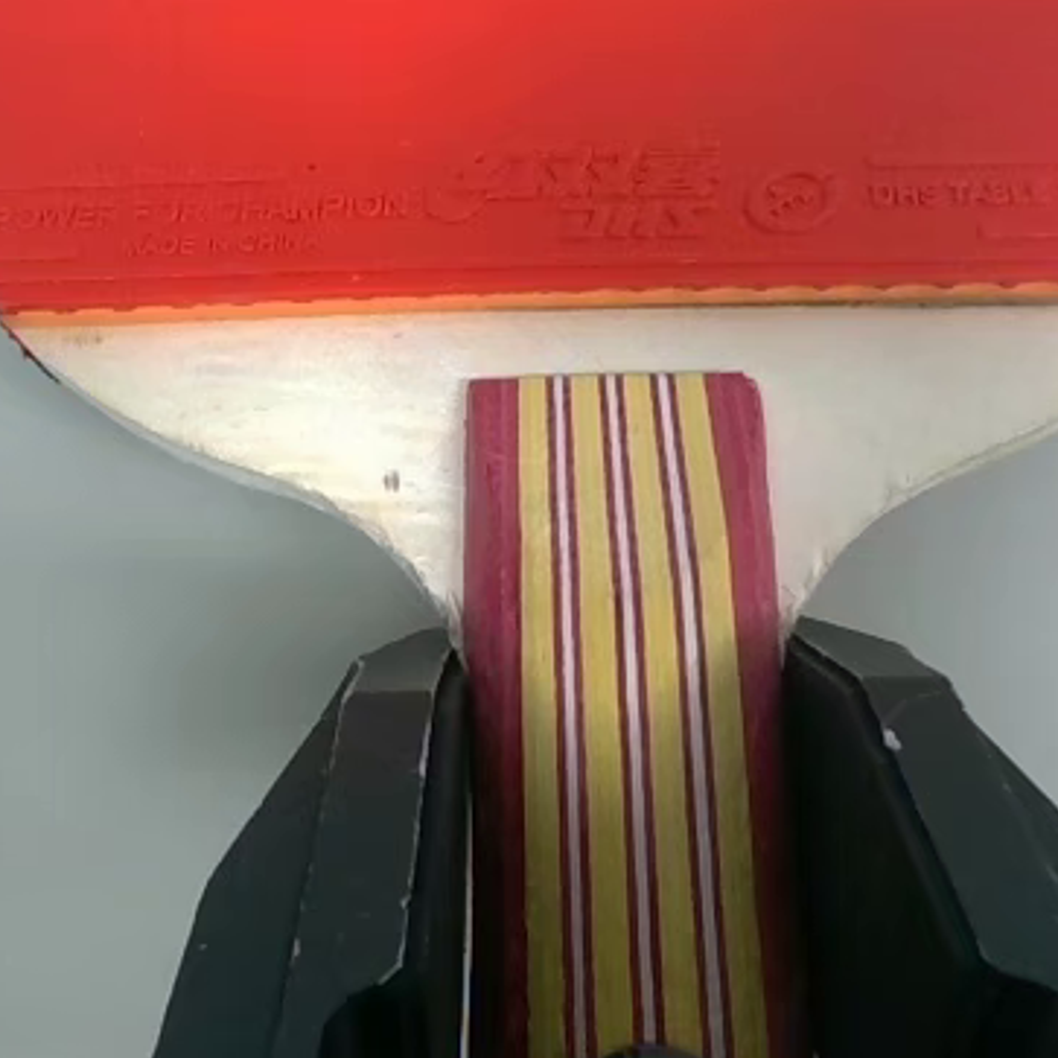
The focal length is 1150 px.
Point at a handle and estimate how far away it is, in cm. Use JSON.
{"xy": [616, 712], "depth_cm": 8.2}
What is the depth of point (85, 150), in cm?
10.5
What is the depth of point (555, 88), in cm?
10.5
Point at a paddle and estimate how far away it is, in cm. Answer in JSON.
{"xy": [604, 56], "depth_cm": 10.5}
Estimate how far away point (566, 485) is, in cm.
9.3
